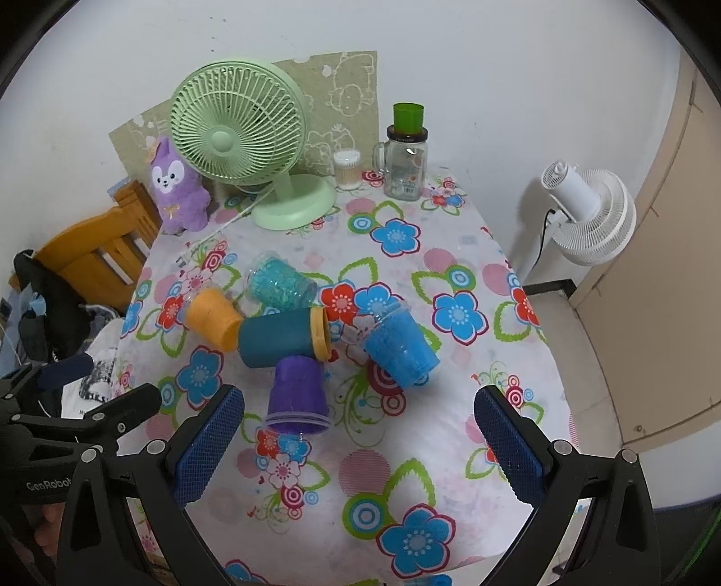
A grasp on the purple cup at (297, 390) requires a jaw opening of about 5.8 cm.
